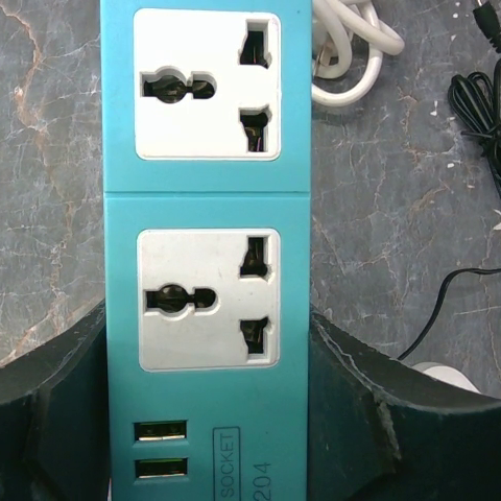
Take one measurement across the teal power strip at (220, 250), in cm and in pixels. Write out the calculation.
Physical span ≈ 4.8 cm
Endpoints: (105, 250), (308, 250)
Span in the image = 308 - 105 = 203 px
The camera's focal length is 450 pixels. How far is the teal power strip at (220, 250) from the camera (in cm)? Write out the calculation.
Distance from the camera = focal length · physical span / span in the image = 450 · 4.8 / 203 = 10.6 cm
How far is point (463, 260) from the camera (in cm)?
24.3
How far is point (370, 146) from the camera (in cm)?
25.4
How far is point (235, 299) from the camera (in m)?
0.107
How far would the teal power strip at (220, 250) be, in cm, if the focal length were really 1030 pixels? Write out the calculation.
Distance from the camera = focal length · physical span / span in the image = 1030 · 4.8 / 203 = 24.4 cm
